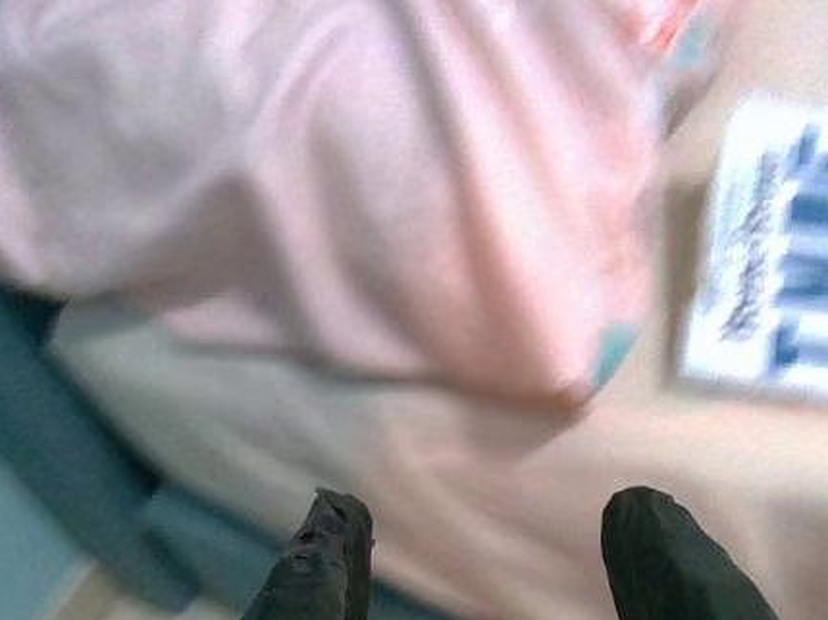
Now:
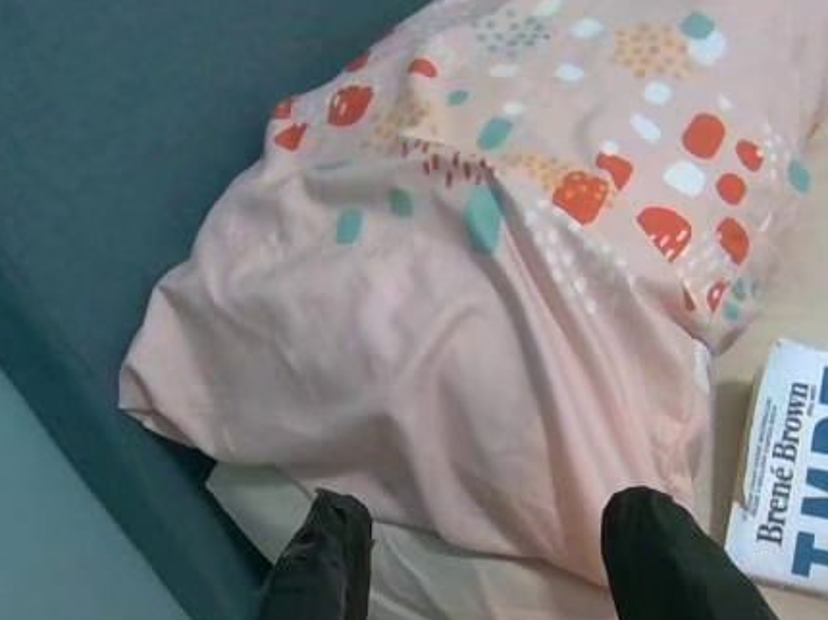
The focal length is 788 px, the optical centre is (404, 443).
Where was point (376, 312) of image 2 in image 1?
[225, 44]
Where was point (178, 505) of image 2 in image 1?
[18, 372]
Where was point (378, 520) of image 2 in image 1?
[251, 353]
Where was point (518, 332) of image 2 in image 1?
[412, 50]
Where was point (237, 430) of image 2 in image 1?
[70, 246]
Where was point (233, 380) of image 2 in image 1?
[55, 172]
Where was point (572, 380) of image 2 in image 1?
[485, 110]
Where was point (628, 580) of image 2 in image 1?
on the gripper
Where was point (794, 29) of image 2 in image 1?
out of view
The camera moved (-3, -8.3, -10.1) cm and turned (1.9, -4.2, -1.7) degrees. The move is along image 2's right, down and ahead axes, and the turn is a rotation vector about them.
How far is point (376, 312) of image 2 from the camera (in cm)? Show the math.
In image 1: (225, 44)
Lens distortion: small
Corrected for the turn = (225, 44) rotated by (-1.9, 4.2, 1.7) degrees = (298, 77)
Shift in y = 77 - 312 = -235 px
Pixels from centre = 77 - 443 = -366 px
Depth = (focal length × move down - pixels from centre × move ahead) / shift = (788 × (-8.3) - (-366) × (-10.1)) / (-235) = (-6540.4 - 3696.6) / (-235) = -10237 / (-235) = 43.6 cm
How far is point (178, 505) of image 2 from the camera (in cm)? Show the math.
In image 1: (18, 372)
Lens distortion: small
Corrected for the turn = (18, 372) rotated by (-1.9, 4.2, 1.7) degrees = (90, 390)
Shift in y = 390 - 505 = -115 px
Pixels from centre = 390 - 443 = -53 px
Depth = (focal length × move down - pixels from centre × move ahead) / shift = (788 × (-8.3) - (-53) × (-10.1)) / (-115) = (-6540.4 - 535.3) / (-115) = -7075.7 / (-115) = 61.5 cm
